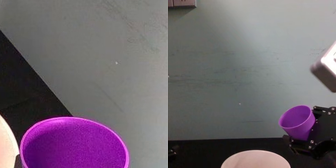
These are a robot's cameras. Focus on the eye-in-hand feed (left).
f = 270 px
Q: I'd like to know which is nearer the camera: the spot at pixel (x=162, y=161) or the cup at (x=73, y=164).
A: Weighing the spot at pixel (x=162, y=161) against the cup at (x=73, y=164) for camera distance, the nearer is the cup at (x=73, y=164).
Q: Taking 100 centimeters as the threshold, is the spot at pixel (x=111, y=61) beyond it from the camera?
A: No
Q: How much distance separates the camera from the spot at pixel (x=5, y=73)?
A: The camera is separated from the spot at pixel (x=5, y=73) by 46.6 centimeters.
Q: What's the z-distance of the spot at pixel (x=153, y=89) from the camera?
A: The depth of the spot at pixel (x=153, y=89) is 73.7 centimeters.
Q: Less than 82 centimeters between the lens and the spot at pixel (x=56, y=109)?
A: Yes
